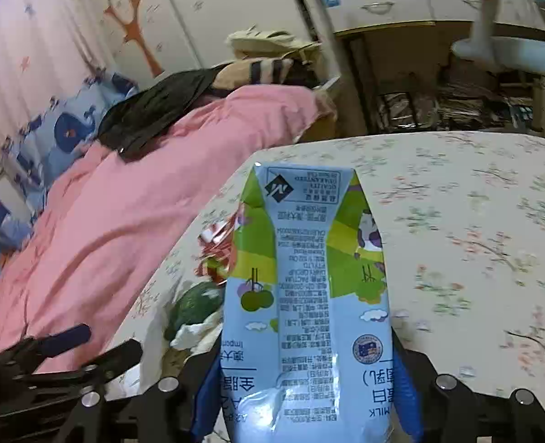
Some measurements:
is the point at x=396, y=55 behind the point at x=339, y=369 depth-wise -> Yep.
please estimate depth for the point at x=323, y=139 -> 74.6 cm.
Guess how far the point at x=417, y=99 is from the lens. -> 113.9 cm.
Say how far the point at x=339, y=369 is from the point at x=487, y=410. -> 5.3 cm.
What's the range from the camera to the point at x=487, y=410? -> 4.9 cm.
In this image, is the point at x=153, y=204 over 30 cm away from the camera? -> Yep.
